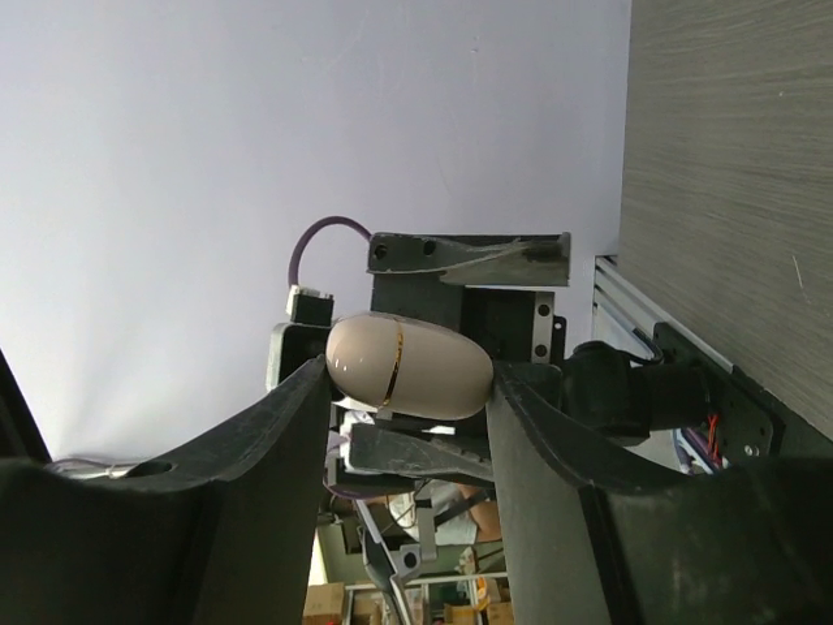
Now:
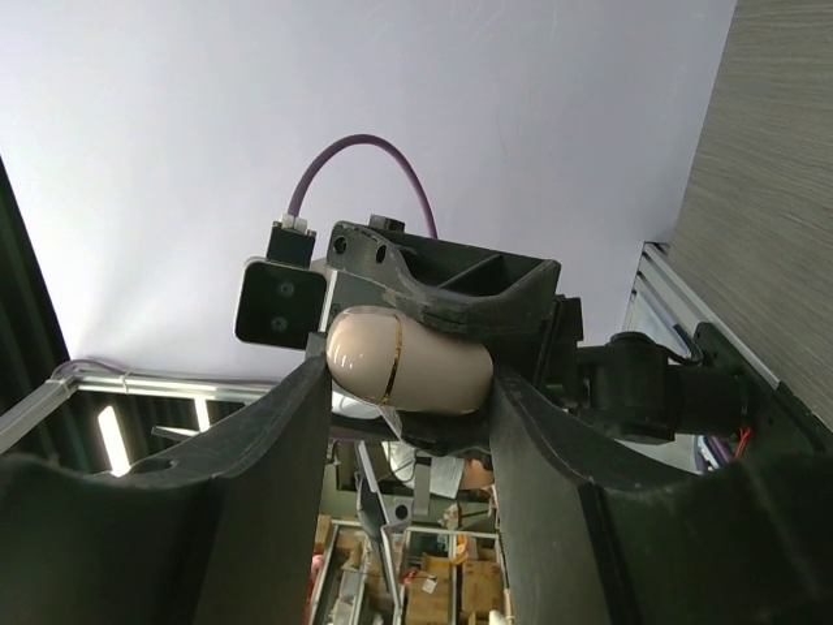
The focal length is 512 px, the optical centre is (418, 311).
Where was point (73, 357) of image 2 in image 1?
[55, 458]
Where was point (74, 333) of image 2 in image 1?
[53, 435]
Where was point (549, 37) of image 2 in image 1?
[473, 86]
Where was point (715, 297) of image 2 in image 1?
[664, 297]
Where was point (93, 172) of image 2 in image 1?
[57, 272]
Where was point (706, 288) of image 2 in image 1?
[655, 290]
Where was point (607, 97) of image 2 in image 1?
[535, 131]
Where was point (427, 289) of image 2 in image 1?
moved
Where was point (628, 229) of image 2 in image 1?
[577, 247]
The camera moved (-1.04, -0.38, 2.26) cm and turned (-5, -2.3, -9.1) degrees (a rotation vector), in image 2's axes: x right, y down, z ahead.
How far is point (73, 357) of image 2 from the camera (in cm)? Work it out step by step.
In image 1: (55, 458)
Lens distortion: small
Corrected for the turn = (55, 458) rotated by (5, 2.3, 9.1) degrees = (76, 353)
Disparity in y = 353 - 357 = -4 px, too small to triangulate
Depth by eye: about 85.8 cm
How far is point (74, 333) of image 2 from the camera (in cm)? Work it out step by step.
In image 1: (53, 435)
Lens distortion: small
Corrected for the turn = (53, 435) rotated by (5, 2.3, 9.1) degrees = (76, 331)
Disparity in x = 76 - 74 = 2 px, too small to triangulate
Depth by eye: about 83.4 cm
